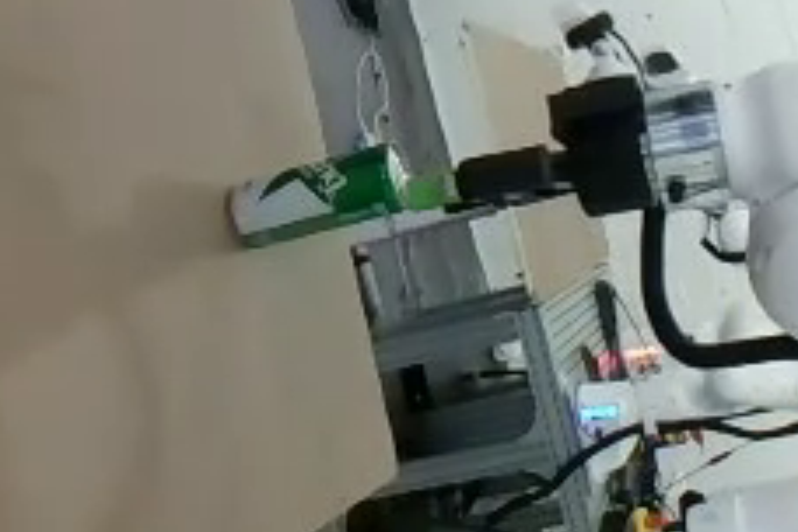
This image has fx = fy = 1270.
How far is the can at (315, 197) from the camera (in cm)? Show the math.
Actual size ≈ 13.9 cm
Opposite edges: (232, 221), (407, 172)
Size in pixels = √((407 - 232)² + (221 - 172)²) = 182 px
Depth = focal length · actual size / size in pixels = 1270 · 13.9 / 182 = 97.0 cm
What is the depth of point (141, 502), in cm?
74.6
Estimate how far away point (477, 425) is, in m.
2.89
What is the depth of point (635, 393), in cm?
267.7
